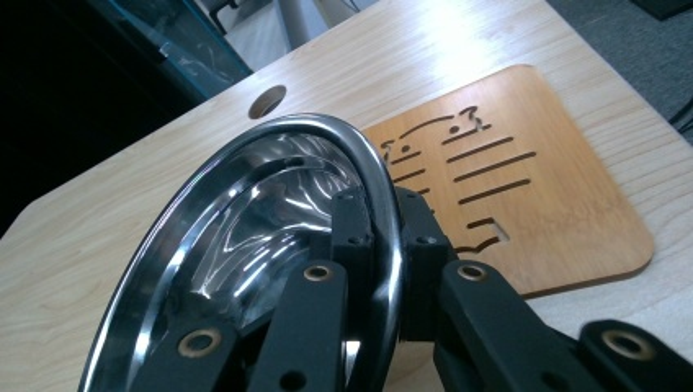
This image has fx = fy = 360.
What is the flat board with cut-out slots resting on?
The board is resting on the table.
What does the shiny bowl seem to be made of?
Polished metal, likely stainless steel.
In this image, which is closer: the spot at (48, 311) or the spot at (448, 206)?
spot at (448, 206)
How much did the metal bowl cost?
Can't tell from the photo.
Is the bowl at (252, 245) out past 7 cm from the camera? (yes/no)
Yes.
